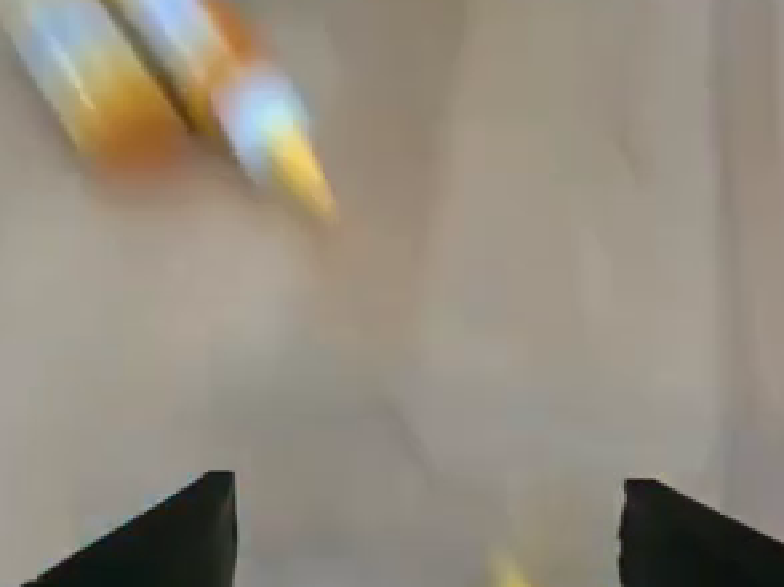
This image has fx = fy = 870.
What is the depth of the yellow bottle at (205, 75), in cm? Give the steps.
Physical size ≈ 3.1 cm
Opposite edges: (179, 96), (253, 39)
Size in the image = sqrt((253 - 179)^2 + (96 - 39)^2) = 93 px
Distance = focal length * physical size / size in the image = 870 * 3.1 / 93 = 29.0 cm
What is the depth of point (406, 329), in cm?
27.9
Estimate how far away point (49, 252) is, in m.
0.28
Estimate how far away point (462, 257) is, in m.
0.29
